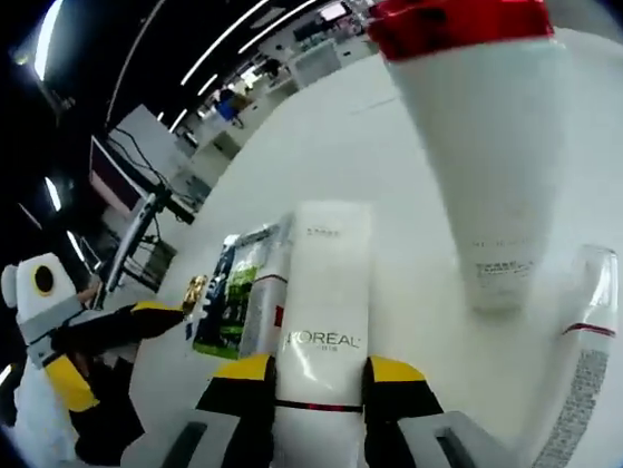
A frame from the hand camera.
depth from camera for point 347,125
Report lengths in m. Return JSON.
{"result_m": 0.332}

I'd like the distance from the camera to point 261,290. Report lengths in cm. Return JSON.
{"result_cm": 16.6}

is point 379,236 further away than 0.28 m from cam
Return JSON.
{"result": false}

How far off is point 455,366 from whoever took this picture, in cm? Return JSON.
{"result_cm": 8.6}

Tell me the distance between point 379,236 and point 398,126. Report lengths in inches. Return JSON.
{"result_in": 6.4}

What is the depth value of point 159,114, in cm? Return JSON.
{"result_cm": 404.9}

